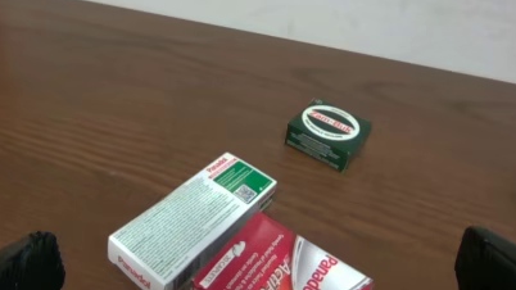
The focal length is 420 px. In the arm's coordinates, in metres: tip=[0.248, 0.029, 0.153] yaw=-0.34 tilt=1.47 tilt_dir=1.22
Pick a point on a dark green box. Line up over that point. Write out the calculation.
Dark green box: pixel (327, 134)
Going straight down, the gripper lands: below the picture
Error right in the picture ~ 0.092 m
Error up in the picture ~ 0.248 m
Picture right, in the arm's axes = (cos(yaw), sin(yaw)) = (cos(-0.34), sin(-0.34)) = (0.943, -0.333)
Picture up, in the arm's axes = (-sin(yaw), cos(yaw)) = (0.333, 0.943)
Move = error right * picture right + error up * picture up = 0.092 * (0.943, -0.333) + 0.248 * (0.333, 0.943) = (0.169, 0.203) m
Target = tip + move = (0.248, 0.029) + (0.169, 0.203) = (0.417, 0.232) m
Distance to move = sqrt(0.169**2 + 0.203**2) = 0.264 m
Already lined up (within 0.02 m)? 0.264 >= 0.02, so no
